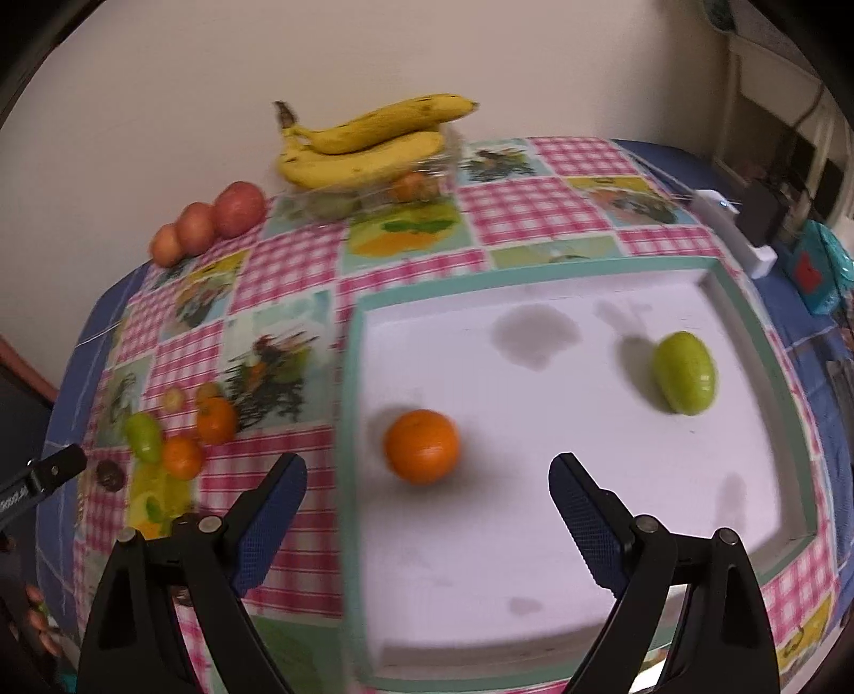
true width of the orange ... 0.038m.
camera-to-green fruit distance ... 0.139m.
